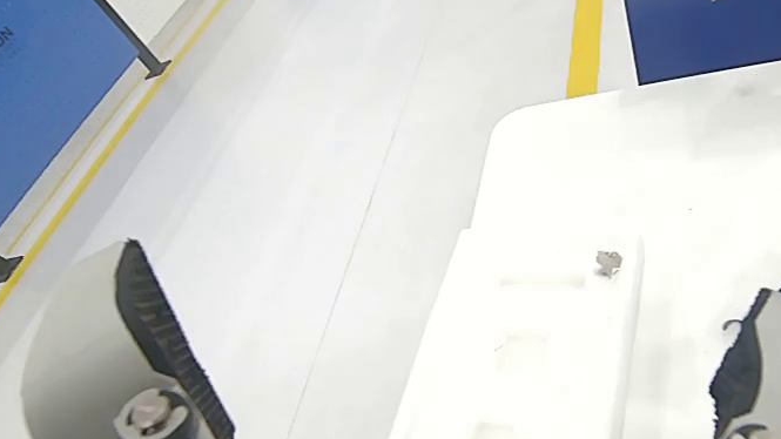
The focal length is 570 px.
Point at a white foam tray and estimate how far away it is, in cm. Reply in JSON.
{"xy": [529, 386], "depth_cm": 50.9}
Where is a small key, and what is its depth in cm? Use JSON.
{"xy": [608, 262], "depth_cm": 55.0}
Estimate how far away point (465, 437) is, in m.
0.498
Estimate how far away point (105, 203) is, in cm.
253.7
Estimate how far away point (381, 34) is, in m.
2.498
